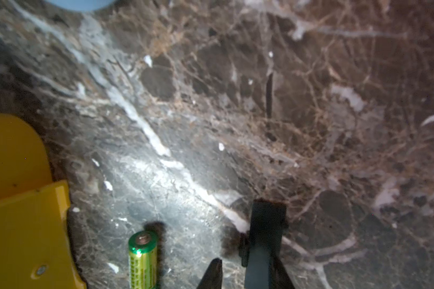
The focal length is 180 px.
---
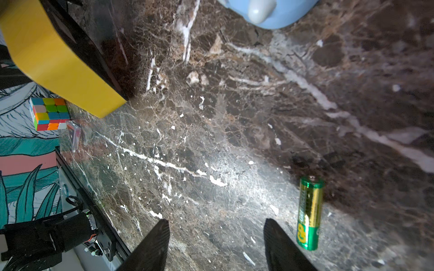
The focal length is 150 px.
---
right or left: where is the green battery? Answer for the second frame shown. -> Right.
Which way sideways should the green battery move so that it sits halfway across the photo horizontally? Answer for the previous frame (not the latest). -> Right.
